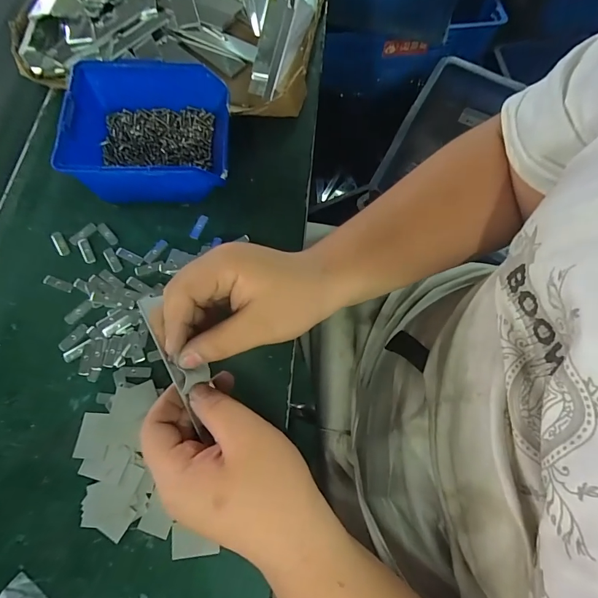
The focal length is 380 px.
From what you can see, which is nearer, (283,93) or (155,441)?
(155,441)

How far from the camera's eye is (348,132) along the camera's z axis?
1.50 metres

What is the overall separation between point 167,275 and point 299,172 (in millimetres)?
171

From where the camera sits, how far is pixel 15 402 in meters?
0.29

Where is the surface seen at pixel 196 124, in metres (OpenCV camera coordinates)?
(-0.098, -0.168, 0.362)

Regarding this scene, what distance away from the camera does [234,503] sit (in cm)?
20.0

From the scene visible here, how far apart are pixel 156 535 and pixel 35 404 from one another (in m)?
0.13

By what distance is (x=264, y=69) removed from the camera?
1.316 ft

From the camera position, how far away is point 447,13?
1.05m

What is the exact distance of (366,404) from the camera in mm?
392

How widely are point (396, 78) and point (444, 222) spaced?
1.26 m

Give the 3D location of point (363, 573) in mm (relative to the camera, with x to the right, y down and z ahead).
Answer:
(36, 156, 214)

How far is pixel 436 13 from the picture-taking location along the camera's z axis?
1.05m

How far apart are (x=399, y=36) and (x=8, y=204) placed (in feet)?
3.83

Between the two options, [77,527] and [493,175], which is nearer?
[77,527]

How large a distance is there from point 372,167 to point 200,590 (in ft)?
5.35

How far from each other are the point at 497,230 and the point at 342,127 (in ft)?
4.31

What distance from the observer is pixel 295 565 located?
0.655 ft

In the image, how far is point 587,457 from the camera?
0.17 metres

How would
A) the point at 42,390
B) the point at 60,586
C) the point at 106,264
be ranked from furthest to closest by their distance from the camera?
the point at 106,264 > the point at 42,390 > the point at 60,586

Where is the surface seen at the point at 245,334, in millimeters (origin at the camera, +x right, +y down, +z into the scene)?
(-35, 23, 246)

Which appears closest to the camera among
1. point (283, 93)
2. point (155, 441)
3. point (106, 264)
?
point (155, 441)

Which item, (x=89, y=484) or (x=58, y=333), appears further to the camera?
(x=58, y=333)
